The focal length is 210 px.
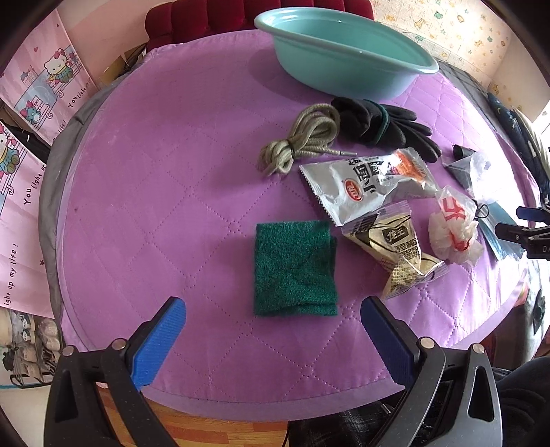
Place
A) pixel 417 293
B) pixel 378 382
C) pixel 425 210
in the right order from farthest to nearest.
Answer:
pixel 425 210 > pixel 417 293 > pixel 378 382

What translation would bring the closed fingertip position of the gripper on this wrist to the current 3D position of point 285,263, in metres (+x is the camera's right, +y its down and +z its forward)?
(0.012, -0.015, 0.035)

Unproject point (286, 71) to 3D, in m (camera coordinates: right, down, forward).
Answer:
(0.022, -0.243, 0.236)

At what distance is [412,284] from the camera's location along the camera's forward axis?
0.443 ft

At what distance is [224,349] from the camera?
15.2cm

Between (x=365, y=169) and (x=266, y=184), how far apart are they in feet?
0.31

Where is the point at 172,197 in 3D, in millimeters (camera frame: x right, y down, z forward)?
(-98, -41, 190)

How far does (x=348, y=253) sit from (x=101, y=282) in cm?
24.6

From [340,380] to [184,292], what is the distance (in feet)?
0.50

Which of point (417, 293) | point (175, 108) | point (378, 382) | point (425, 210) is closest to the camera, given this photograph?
point (378, 382)

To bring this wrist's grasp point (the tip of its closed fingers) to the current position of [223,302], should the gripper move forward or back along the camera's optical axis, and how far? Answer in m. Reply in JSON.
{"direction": "forward", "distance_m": 0.033}

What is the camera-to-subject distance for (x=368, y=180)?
0.560 ft

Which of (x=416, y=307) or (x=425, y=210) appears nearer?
(x=416, y=307)

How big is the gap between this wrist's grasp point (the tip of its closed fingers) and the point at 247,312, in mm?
43

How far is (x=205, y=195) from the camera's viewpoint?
190mm

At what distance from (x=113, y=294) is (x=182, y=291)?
0.266 ft

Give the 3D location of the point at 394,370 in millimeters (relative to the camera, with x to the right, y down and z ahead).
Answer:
(52, 56, 65)

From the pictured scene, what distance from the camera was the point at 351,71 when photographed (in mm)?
169

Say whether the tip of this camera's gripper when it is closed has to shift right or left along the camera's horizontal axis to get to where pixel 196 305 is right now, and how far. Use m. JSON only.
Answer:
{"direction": "left", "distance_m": 0.062}

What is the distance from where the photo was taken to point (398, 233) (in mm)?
151

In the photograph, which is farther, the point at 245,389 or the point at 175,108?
the point at 175,108

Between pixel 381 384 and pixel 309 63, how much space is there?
13.59 inches

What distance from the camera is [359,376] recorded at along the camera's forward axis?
0.14 meters

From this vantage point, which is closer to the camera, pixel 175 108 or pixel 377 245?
pixel 377 245

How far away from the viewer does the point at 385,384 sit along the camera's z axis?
0.446ft

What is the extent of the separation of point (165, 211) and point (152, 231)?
0.93 inches

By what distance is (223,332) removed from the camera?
15.6 centimetres
